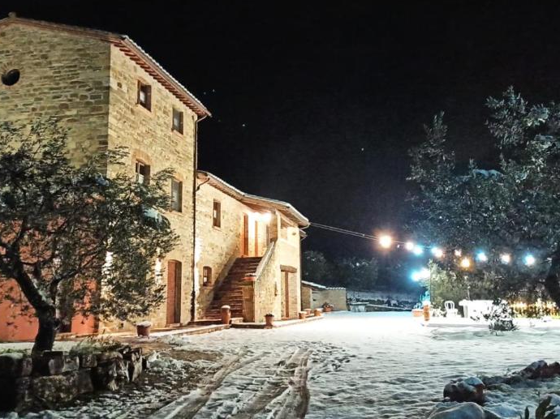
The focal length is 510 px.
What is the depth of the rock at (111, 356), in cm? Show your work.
Edge pixels: (98, 355), (121, 348)
Actual span ≈ 32.3 cm
Span in pixels = √((121 - 98)² + (355 - 348)²) = 24 px
Distance from the camera = focal length × actual span / span in pixels = 510 × 32.3 / 24 = 686.4 cm
